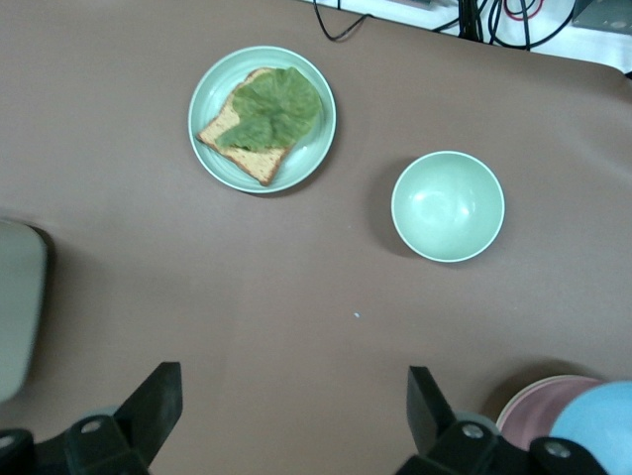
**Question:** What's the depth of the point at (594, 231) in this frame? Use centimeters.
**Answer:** approximately 50 cm

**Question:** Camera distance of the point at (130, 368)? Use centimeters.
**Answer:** approximately 53 cm

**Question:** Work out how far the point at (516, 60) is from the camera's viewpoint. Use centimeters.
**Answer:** approximately 52 cm

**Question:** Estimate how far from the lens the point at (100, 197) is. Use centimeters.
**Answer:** approximately 55 cm

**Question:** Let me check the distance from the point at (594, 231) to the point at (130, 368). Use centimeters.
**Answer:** approximately 66 cm

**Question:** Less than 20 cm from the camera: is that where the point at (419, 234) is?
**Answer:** no

